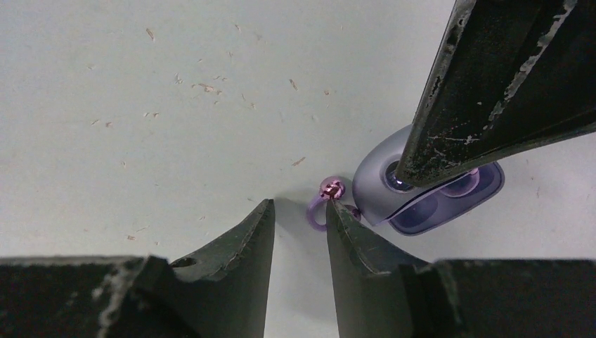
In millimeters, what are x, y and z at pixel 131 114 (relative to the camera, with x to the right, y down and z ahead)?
(-69, -23, 123)

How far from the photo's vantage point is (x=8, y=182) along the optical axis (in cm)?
11.5

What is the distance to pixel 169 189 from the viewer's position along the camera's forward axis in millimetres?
135

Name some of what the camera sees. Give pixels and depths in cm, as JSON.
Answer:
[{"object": "purple earbud", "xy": [329, 189], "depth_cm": 16.0}]

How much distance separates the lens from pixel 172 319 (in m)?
0.04

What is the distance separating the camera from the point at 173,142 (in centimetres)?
13.1

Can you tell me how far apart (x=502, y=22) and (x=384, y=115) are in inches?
3.13

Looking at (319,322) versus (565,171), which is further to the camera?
(565,171)

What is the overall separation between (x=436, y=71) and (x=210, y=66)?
8.9 centimetres

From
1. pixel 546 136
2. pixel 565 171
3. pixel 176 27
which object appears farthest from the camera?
pixel 565 171

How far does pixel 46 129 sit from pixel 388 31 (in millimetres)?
156

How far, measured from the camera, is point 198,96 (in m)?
0.13

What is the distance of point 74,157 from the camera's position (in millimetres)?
120

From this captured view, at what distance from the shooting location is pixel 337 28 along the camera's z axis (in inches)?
5.61

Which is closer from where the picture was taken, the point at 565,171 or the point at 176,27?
the point at 176,27

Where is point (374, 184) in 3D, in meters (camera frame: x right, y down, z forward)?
(0.035, 0.007, 0.142)

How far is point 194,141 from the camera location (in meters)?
0.13

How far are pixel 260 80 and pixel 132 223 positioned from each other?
8.5cm
